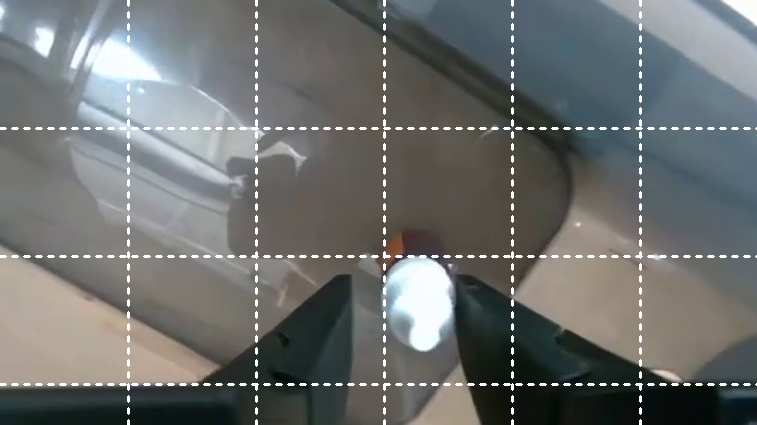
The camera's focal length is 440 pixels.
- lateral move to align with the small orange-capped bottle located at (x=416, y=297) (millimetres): right: 1
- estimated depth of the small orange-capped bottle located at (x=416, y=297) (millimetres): 101
